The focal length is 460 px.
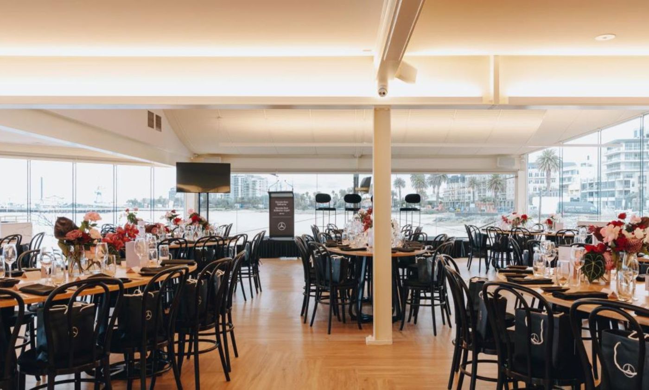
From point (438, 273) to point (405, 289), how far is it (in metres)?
0.45

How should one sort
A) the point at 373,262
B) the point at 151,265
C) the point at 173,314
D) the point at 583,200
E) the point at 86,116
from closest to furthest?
the point at 173,314, the point at 151,265, the point at 373,262, the point at 86,116, the point at 583,200

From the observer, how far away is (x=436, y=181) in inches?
519

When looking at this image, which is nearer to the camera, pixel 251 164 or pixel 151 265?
pixel 151 265

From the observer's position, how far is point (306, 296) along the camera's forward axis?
19.6 ft

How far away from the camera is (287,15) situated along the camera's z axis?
385 cm

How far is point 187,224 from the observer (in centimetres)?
849

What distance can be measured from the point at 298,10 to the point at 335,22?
390 millimetres

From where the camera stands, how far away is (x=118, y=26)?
4098mm

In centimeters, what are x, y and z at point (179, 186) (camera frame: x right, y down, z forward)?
(-322, -19, 1011)

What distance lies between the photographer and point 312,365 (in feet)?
13.9

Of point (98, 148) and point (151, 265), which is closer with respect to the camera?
point (151, 265)

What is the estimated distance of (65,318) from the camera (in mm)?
2814

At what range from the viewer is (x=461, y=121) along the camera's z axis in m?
10.5

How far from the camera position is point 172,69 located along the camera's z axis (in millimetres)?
4969

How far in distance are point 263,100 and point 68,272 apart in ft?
8.07

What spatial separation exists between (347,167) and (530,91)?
8.00 meters

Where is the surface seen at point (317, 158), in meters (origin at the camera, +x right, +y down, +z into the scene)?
(-0.20, -1.02, 12.84)

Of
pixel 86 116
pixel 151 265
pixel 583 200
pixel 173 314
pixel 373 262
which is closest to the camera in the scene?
pixel 173 314

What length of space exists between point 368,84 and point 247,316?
3366 mm

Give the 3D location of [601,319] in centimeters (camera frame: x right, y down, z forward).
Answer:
(213, 96, 351)

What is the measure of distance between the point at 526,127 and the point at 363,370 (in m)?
8.56

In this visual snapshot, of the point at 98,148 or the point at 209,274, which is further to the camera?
the point at 98,148
